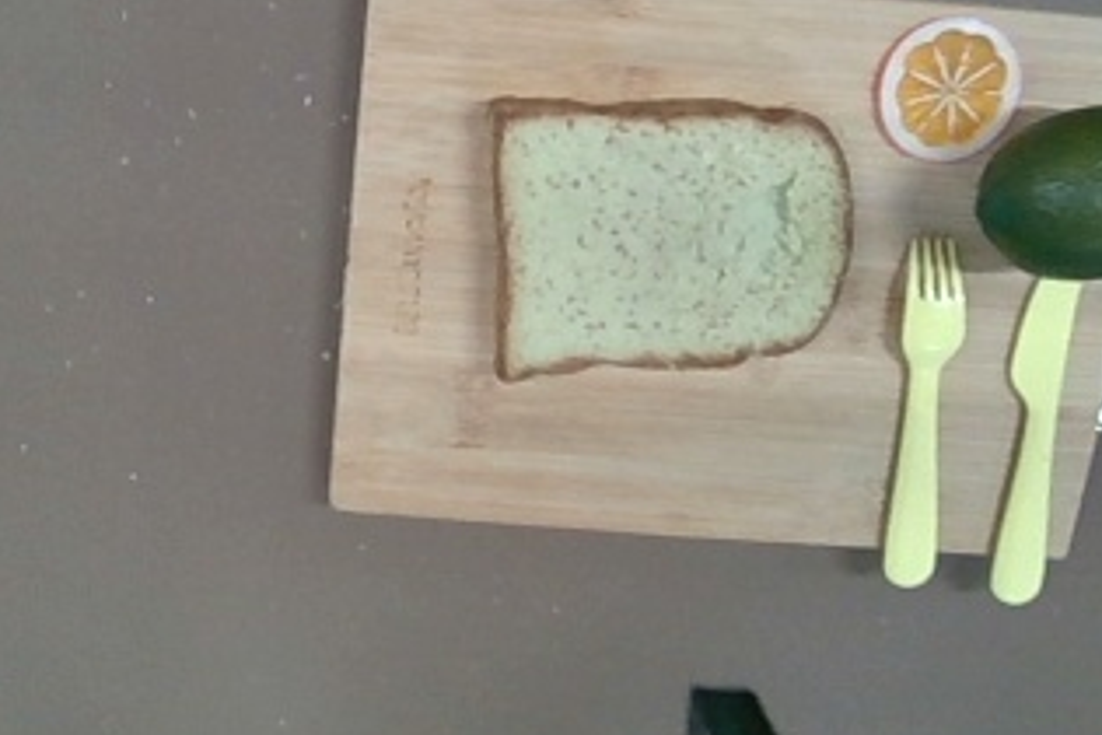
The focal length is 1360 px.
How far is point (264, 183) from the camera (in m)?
0.563
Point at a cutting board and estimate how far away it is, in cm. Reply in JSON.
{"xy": [767, 449], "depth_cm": 58.1}
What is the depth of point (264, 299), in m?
0.576
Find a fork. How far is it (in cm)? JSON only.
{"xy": [928, 281], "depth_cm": 55.2}
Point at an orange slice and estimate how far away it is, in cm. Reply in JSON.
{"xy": [953, 71], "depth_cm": 53.3}
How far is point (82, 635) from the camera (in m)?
0.618
